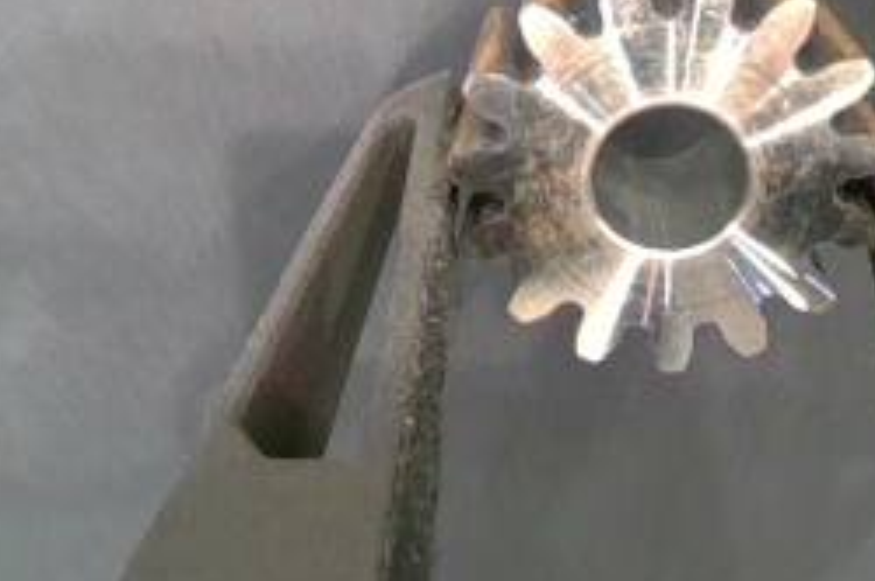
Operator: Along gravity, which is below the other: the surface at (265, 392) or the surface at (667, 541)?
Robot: The surface at (667, 541).
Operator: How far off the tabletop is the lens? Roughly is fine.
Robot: 15cm.
